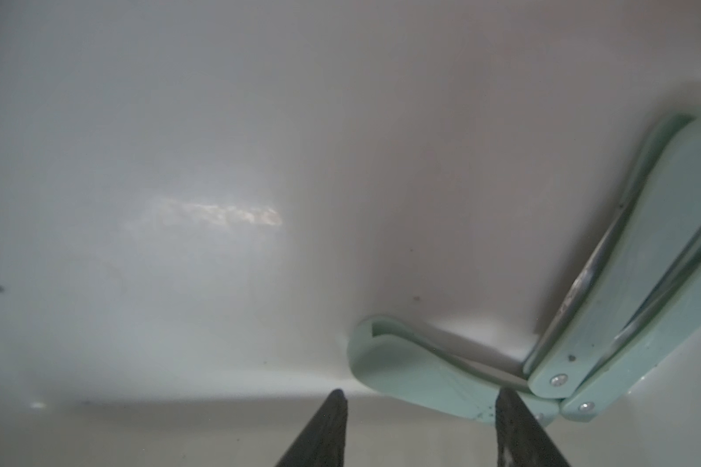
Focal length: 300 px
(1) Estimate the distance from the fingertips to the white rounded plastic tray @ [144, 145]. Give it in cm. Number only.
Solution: 9.4
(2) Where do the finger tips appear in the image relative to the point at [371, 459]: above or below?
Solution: above
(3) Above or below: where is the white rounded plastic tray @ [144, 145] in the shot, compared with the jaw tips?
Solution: above
